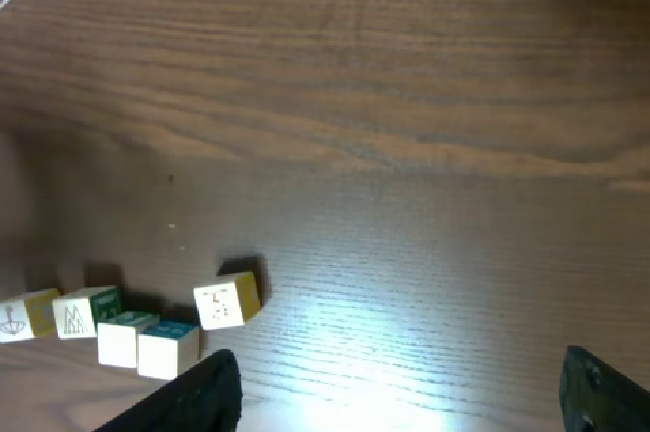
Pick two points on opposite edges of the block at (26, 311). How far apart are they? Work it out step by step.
True size ≈ 3.1 cm
Opposite edges: (23, 295), (33, 337)
Size in the image = sqrt((33 - 23)^2 + (337 - 295)^2) = 43 px
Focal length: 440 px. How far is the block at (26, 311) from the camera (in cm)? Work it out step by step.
Distance from the camera = focal length * true size / size in the image = 440 * 3.1 / 43 = 31.7 cm
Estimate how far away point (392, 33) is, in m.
0.285
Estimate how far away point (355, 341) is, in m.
0.316
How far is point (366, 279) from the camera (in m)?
0.309
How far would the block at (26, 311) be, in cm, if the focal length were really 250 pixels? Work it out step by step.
Distance from the camera = focal length * true size / size in the image = 250 * 3.1 / 43 = 18.0 cm
